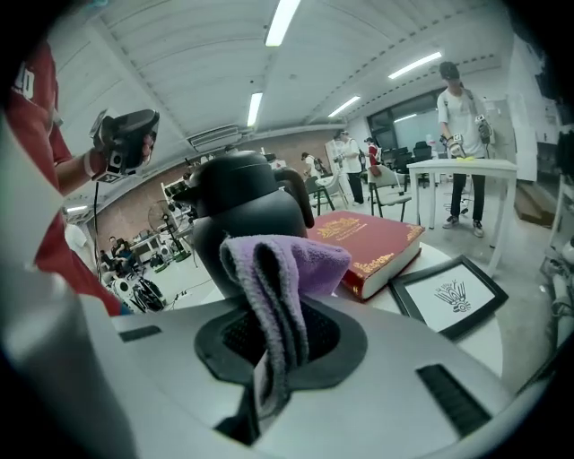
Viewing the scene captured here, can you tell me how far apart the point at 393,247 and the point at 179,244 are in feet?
13.66

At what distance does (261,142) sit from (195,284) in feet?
14.40

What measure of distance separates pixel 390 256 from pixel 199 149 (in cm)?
463.4

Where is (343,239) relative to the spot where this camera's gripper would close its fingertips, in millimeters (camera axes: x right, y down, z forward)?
(119, -23, 146)

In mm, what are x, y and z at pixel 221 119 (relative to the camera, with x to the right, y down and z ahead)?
(-1611, -2608, 2664)

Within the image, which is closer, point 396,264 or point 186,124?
point 396,264

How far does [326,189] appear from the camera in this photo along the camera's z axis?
1.79 metres

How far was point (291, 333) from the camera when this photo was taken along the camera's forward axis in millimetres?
67

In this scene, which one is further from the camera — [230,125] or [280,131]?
[280,131]

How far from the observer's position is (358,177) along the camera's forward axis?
2475 mm

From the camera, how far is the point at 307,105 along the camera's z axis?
10.407 ft

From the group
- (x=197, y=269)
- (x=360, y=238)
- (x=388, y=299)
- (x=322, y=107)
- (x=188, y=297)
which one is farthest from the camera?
(x=322, y=107)

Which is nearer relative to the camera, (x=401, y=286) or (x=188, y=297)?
(x=401, y=286)

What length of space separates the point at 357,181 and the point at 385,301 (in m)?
2.90

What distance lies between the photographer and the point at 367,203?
8.674ft

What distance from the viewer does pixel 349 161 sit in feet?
7.83

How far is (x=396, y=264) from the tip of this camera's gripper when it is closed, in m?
0.18

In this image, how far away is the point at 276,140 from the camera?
4223 millimetres

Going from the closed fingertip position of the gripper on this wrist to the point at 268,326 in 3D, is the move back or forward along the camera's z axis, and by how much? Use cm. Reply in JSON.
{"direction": "back", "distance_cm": 4.1}

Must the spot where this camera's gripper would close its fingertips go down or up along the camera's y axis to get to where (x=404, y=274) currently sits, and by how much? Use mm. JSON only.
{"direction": "down", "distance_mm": 24}

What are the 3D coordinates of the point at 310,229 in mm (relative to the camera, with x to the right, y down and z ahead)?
(65, 12, 351)

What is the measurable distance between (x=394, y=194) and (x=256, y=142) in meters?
4.30

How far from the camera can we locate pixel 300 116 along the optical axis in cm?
379.5

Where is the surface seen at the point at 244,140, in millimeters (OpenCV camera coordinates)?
(-1313, -2664, 3768)

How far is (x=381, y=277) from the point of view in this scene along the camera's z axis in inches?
6.10

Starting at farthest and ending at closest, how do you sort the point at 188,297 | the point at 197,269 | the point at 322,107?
the point at 322,107, the point at 197,269, the point at 188,297

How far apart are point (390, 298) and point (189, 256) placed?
360.9 centimetres
